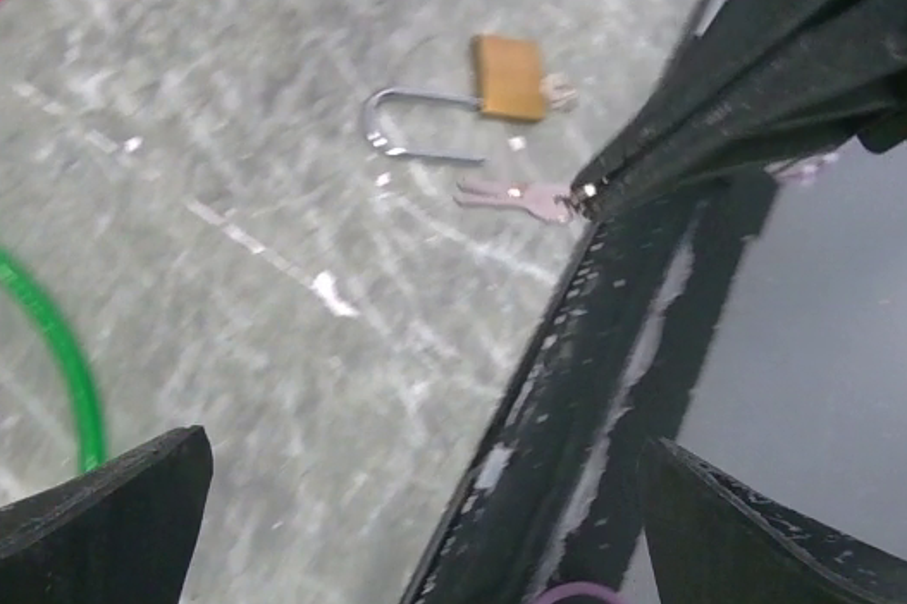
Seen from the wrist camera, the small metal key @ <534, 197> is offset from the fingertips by 2.3 in to the right.
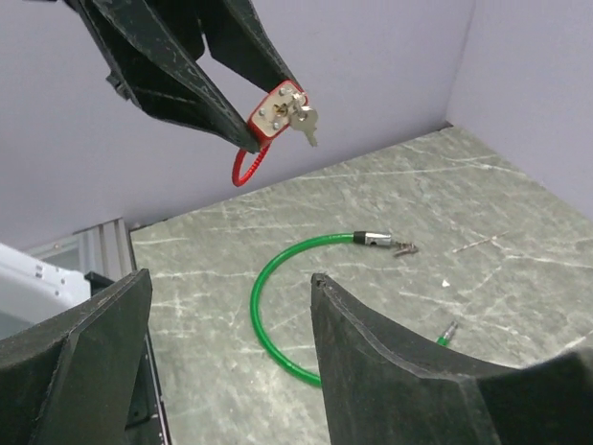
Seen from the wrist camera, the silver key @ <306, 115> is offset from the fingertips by 1.5 in to the right.
